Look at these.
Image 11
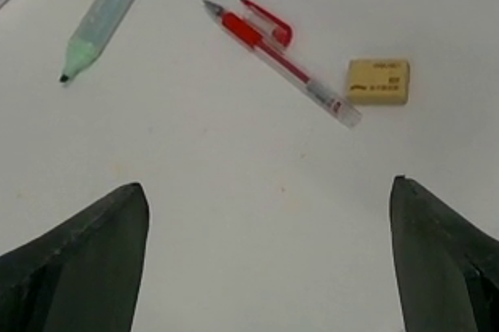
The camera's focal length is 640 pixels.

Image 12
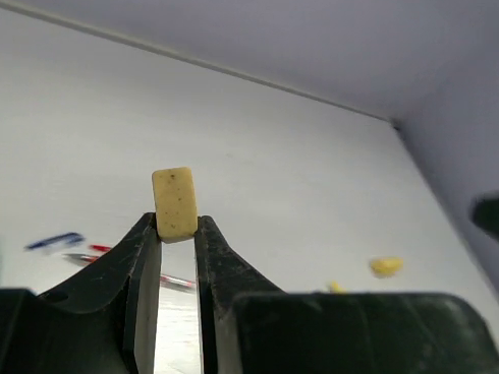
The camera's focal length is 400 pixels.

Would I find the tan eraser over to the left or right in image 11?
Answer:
Right
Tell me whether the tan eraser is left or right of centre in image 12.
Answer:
Left
